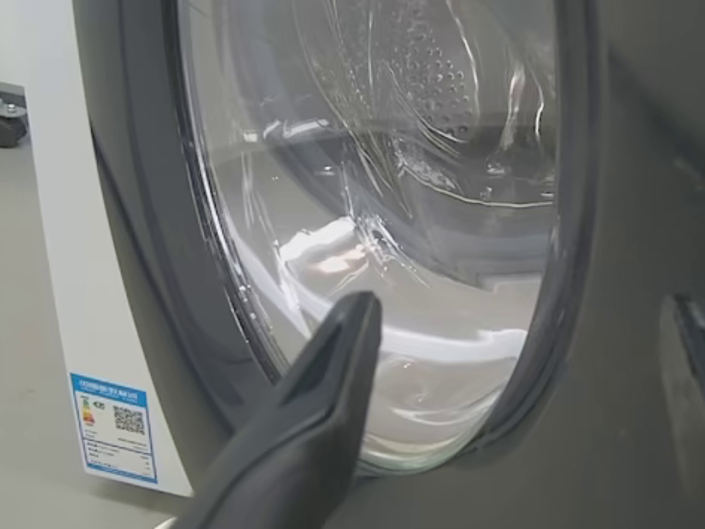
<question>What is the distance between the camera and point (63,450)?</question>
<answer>74 cm</answer>
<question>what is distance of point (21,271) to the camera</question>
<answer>99 cm</answer>
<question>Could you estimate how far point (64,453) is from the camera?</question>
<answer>74 cm</answer>
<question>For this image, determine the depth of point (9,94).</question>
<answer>131 cm</answer>
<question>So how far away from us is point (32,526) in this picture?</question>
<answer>67 cm</answer>
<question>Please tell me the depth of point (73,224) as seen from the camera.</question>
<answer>55 cm</answer>
